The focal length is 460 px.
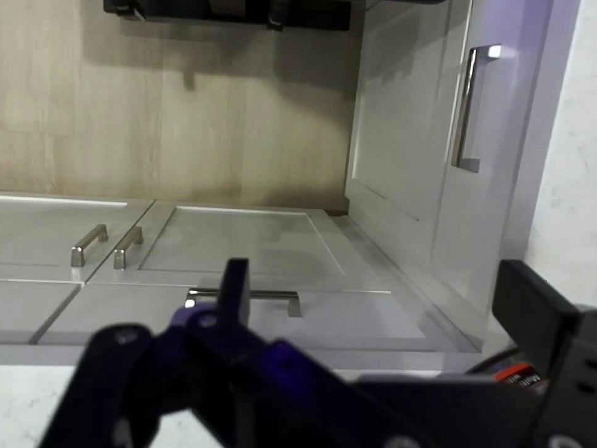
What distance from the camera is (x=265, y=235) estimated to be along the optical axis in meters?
0.95

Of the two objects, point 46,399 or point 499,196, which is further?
point 499,196

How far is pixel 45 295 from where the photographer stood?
22.47 inches

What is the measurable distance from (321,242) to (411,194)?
0.780 ft

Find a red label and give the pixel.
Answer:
(520, 377)

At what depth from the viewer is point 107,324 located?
507 millimetres

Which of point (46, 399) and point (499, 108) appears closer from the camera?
point (46, 399)

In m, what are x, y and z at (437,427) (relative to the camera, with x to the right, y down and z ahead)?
(0.025, 0.037, 0.083)

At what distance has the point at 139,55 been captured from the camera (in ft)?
3.78

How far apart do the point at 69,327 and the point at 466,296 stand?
18.05 inches

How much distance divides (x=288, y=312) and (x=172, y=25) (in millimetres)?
894

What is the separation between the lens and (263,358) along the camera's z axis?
92 millimetres

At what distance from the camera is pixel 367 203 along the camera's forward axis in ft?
3.38

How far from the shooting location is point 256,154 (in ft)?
4.04

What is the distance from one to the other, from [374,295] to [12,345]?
1.487 feet

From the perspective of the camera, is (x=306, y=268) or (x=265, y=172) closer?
(x=306, y=268)

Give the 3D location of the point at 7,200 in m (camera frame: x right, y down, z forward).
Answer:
(-0.673, -0.055, 1.035)

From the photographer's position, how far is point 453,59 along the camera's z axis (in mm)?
634
